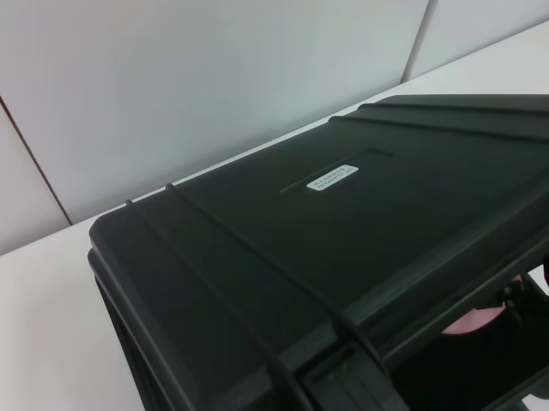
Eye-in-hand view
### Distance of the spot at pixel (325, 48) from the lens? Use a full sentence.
From the lens, the spot at pixel (325, 48) is about 504 millimeters away.

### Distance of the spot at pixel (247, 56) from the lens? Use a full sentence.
From the lens, the spot at pixel (247, 56) is about 456 millimeters away.

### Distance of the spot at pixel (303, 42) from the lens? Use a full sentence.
From the lens, the spot at pixel (303, 42) is about 482 millimeters away.

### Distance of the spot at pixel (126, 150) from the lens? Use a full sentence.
From the lens, the spot at pixel (126, 150) is about 455 millimeters away.

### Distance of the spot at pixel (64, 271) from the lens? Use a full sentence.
From the lens, the spot at pixel (64, 271) is about 447 millimeters away.

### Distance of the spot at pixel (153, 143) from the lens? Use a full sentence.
From the lens, the spot at pixel (153, 143) is about 467 millimeters away.

